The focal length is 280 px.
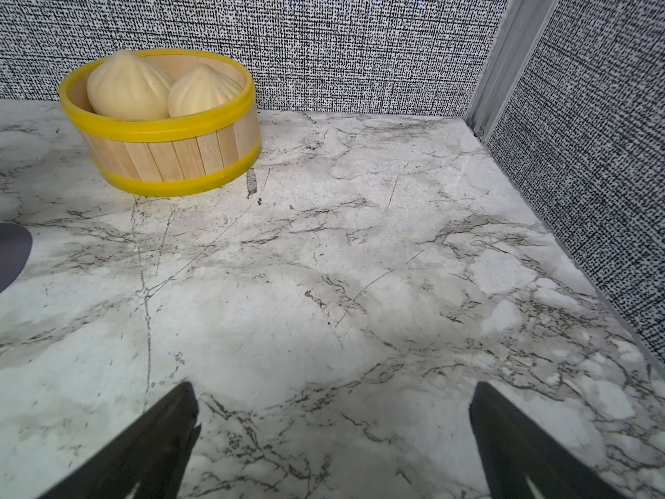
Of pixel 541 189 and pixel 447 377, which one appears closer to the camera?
pixel 447 377

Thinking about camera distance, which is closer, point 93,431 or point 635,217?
point 93,431

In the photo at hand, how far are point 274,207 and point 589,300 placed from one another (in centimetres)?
27.4

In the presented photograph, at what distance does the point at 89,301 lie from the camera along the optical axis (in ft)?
0.63

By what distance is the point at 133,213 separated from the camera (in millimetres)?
246

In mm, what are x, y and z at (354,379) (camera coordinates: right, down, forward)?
(13, 74, 173)

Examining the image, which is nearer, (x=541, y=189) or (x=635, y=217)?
(x=635, y=217)

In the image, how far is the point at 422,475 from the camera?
14.6 cm

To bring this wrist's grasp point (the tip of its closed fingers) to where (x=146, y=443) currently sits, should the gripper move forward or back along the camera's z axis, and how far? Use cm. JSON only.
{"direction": "back", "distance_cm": 2.3}

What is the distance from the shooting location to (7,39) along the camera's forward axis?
1.099 feet

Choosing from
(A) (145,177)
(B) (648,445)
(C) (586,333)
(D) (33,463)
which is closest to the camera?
(D) (33,463)

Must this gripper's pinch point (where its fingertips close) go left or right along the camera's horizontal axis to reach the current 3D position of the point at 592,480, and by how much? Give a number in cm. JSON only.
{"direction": "right", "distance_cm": 5.2}

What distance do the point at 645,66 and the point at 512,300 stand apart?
0.25 meters

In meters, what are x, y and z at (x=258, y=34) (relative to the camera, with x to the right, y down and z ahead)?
(-0.094, -0.258, 0.353)

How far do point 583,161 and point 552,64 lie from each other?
0.12 meters

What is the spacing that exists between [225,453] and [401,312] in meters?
0.13

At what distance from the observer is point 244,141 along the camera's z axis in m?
0.28

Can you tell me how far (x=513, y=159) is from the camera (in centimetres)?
39.5

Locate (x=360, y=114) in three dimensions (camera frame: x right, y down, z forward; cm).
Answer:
(4.0, -18.1, 39.5)

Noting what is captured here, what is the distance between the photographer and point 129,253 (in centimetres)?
21.9

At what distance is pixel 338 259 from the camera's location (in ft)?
0.76

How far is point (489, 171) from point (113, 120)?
1.230ft

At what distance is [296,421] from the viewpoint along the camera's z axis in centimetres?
15.7

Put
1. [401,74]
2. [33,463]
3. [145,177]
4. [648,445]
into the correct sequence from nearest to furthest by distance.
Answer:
[33,463], [648,445], [145,177], [401,74]

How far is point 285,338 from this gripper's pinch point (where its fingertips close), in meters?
0.10

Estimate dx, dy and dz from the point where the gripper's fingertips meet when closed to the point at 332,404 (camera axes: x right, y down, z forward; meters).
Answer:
(-0.002, 0.035, 0.067)

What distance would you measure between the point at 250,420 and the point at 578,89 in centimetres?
43.9
